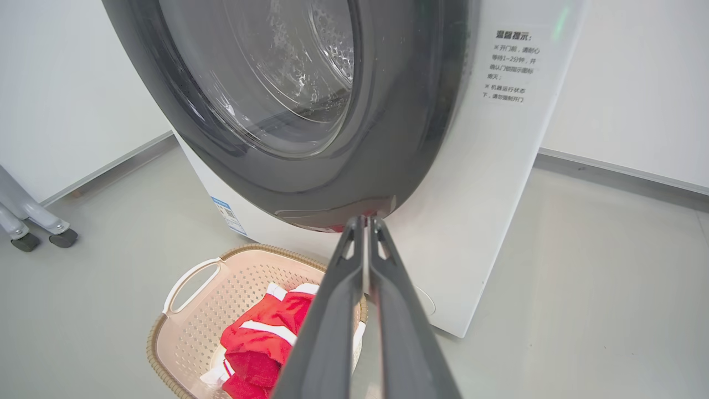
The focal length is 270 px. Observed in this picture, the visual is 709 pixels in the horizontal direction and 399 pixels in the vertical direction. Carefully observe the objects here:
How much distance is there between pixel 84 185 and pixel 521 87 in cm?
131.8

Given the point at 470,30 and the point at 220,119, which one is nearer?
the point at 470,30

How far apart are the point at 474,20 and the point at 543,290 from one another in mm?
533

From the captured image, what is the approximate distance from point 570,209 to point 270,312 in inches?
28.71

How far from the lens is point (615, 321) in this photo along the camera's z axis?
0.456 m

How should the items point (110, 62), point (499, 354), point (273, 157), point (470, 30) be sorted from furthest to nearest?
point (110, 62) > point (499, 354) > point (273, 157) > point (470, 30)

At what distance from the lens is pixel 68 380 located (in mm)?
456

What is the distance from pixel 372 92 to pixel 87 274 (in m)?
0.831

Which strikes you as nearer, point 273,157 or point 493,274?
point 273,157

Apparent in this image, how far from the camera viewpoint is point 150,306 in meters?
0.561

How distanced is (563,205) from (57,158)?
1423 millimetres

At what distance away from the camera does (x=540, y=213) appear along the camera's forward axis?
2.172ft

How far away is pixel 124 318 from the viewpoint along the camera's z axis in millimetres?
545

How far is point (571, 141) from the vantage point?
26.95 inches

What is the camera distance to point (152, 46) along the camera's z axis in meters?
0.363

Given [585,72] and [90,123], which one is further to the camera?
[90,123]

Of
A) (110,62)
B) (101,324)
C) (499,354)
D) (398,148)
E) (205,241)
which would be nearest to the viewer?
(398,148)

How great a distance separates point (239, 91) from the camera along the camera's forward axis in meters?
0.391

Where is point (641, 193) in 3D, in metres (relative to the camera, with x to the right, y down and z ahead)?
(0.765, -0.010, 0.682)

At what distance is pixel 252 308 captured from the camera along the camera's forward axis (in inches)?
18.22

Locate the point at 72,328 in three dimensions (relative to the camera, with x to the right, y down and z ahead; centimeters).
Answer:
(-57.5, 27.1, 53.4)

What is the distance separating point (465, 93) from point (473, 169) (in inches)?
2.65

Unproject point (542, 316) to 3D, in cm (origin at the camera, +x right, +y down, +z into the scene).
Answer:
(34.1, 21.3, 47.5)
